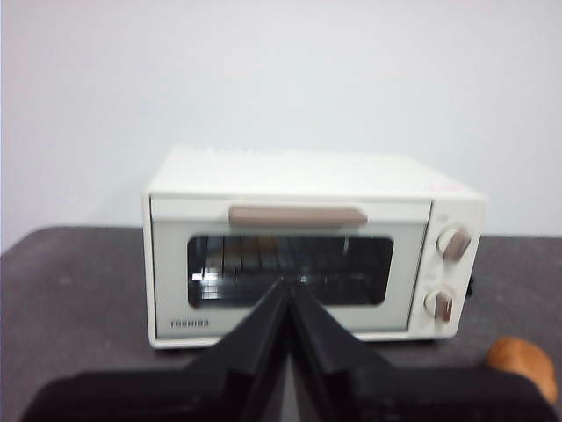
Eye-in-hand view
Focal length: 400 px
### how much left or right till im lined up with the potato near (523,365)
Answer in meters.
It's 0.237 meters right.

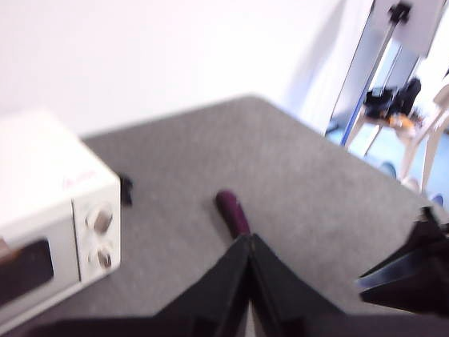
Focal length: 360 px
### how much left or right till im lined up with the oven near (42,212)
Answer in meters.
It's 0.230 meters left.

